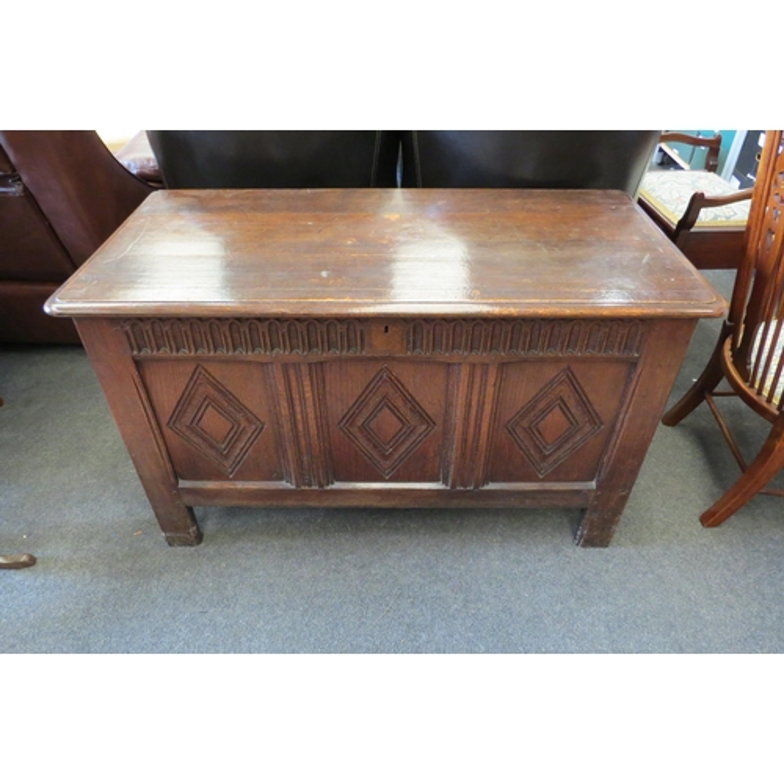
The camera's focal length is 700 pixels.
- camera range to the stile leg @ 138,428 (feet): 4.6
- the wooden object on floor @ 386,348 depth value (feet): 4.2
- camera range to the chair backrest @ 526,159 (feet): 5.5
- the carved frieze @ 243,337 depth (feet): 4.1
- distance camera to the spot at 494,212 (feet): 4.8
- the spot at 79,250 vs the spot at 145,640 nearer: spot at 145,640
- the plank top depth value (feet): 4.3
